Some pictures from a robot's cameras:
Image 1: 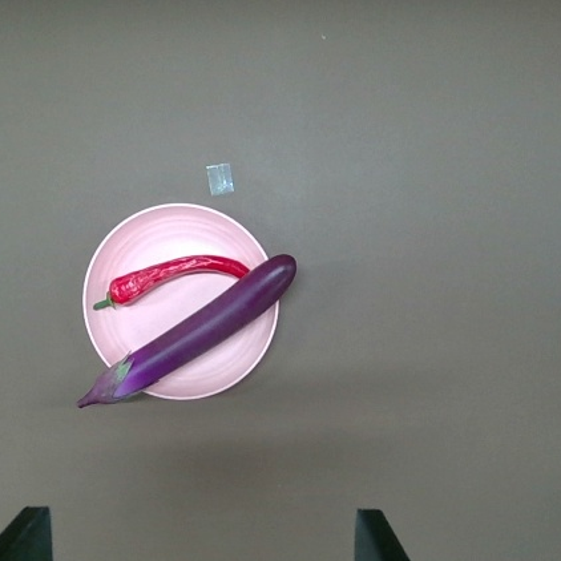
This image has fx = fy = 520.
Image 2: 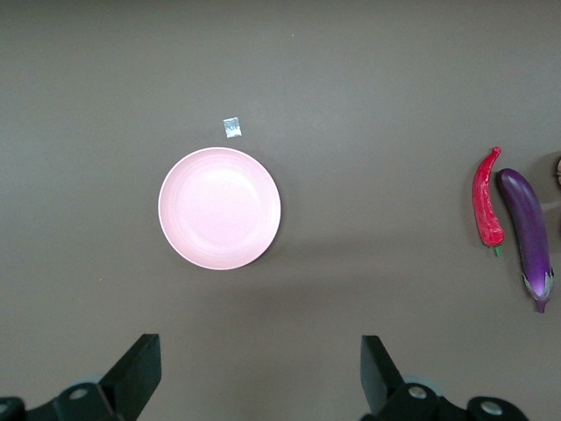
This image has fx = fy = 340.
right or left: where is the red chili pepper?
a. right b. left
a. right
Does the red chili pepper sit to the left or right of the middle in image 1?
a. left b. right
a. left
